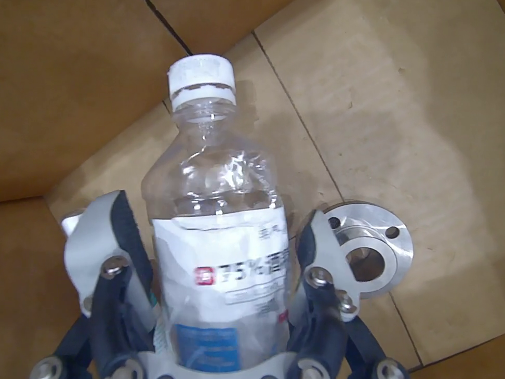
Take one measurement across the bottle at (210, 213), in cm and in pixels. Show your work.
True span ≈ 5.9 cm
Opposite edges: (152, 224), (281, 200)
Span in the image = √((281 - 152)² + (224 - 200)²) = 131 px
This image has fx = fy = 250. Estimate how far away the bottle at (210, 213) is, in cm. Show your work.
Depth = focal length · true span / span in the image = 250 · 5.9 / 131 = 11.3 cm
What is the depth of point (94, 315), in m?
0.07
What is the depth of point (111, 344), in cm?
6.7
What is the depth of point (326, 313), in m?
0.08
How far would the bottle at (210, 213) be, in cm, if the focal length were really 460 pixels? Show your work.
Depth = focal length · true span / span in the image = 460 · 5.9 / 131 = 20.7 cm
